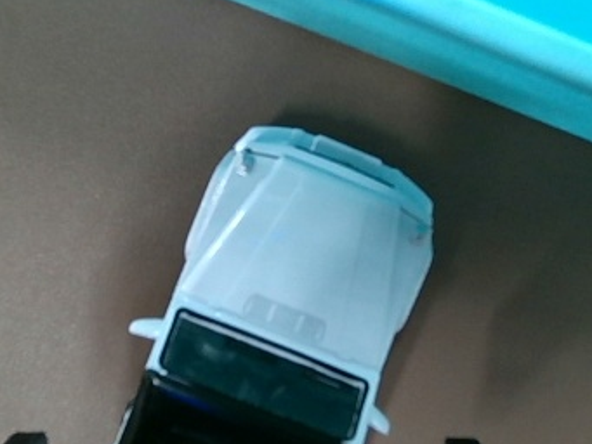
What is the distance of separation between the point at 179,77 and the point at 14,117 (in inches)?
1.69

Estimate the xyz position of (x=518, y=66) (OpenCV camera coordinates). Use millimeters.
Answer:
(32, -23, 98)

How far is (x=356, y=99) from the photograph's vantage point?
0.546 feet

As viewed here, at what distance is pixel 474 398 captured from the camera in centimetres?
17.5

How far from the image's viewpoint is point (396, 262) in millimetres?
143

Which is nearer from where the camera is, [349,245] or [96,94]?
[349,245]

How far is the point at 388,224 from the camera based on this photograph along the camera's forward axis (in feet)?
0.47

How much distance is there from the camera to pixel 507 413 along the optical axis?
0.575 ft

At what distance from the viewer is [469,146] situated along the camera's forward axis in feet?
0.55

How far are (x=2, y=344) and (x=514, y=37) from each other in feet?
0.48

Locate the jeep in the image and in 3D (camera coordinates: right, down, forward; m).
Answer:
[275,363], at (-0.004, 0.028, 0.133)

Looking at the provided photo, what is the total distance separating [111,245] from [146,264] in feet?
0.03

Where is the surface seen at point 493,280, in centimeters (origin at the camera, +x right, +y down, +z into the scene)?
(5.0, 1.5, 17.1)

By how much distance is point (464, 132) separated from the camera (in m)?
0.17

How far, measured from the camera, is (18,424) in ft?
0.58

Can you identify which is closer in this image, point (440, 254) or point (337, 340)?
point (337, 340)

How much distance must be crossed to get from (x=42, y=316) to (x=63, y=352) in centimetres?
1.1
